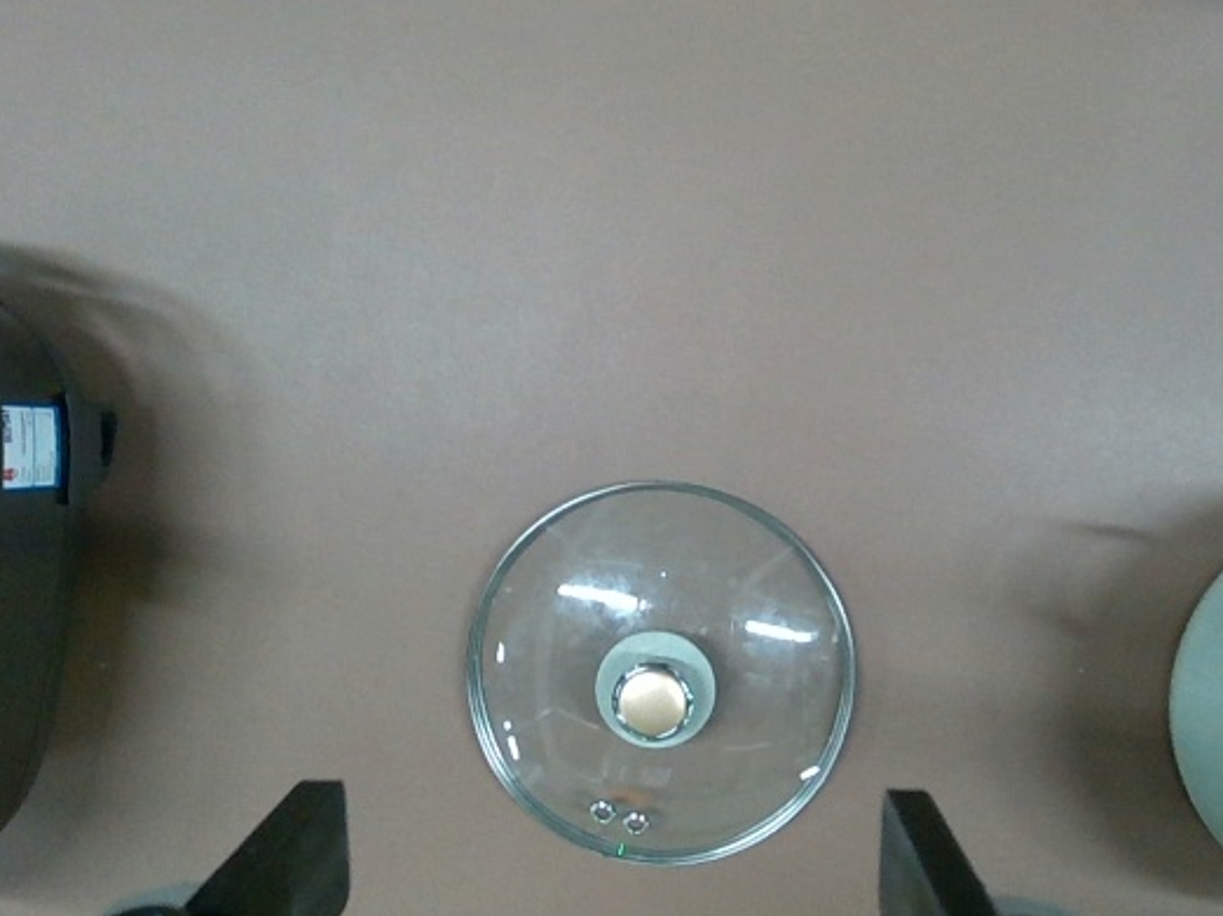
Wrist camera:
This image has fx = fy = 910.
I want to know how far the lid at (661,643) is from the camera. 53.4 centimeters
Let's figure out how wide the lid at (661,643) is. 24.0 centimeters
